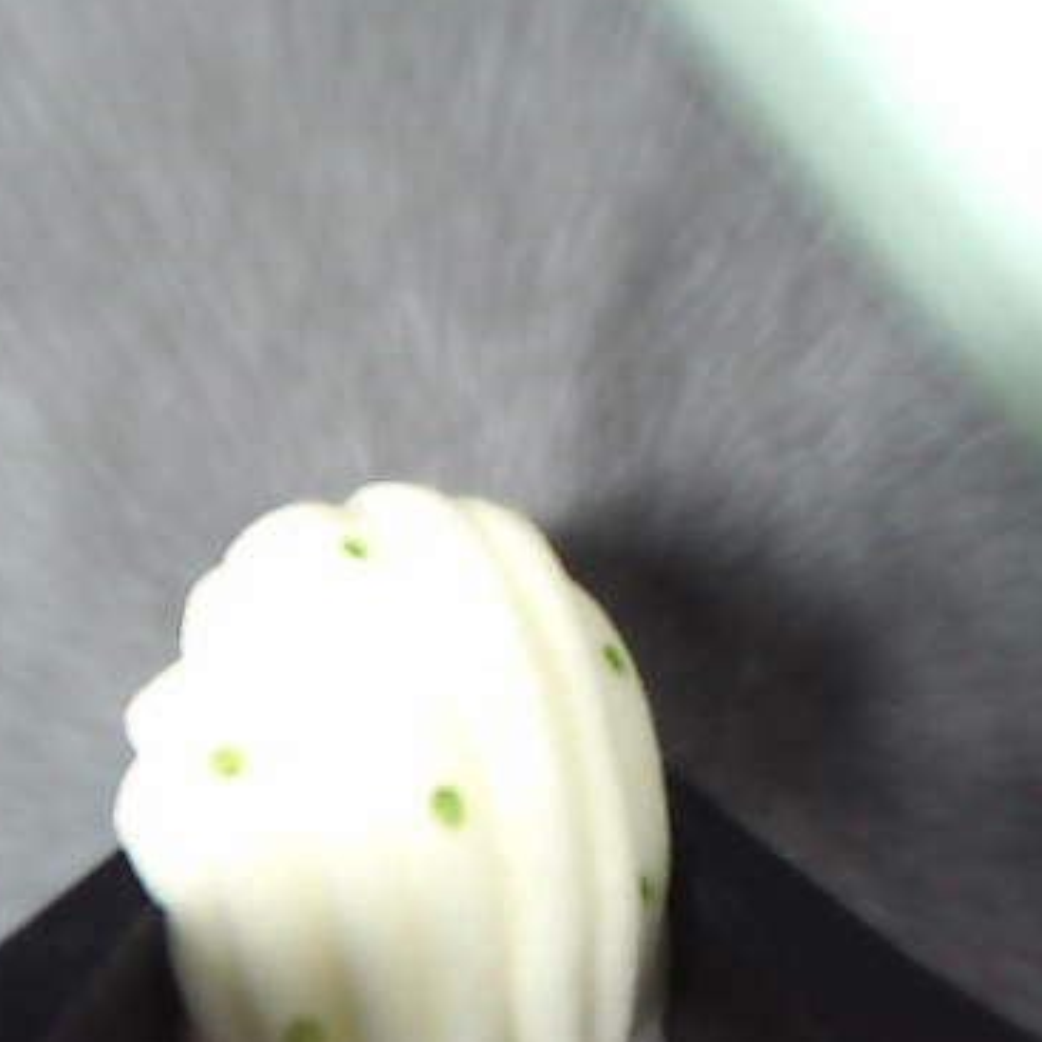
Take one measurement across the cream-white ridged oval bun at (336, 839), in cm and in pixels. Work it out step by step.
Real size: about 4.1 cm
Endpoints: (120, 839), (667, 839)
Apparent size = 667 - 120 = 547 px
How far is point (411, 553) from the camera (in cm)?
10.0
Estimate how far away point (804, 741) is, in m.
0.14
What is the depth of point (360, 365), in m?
0.15
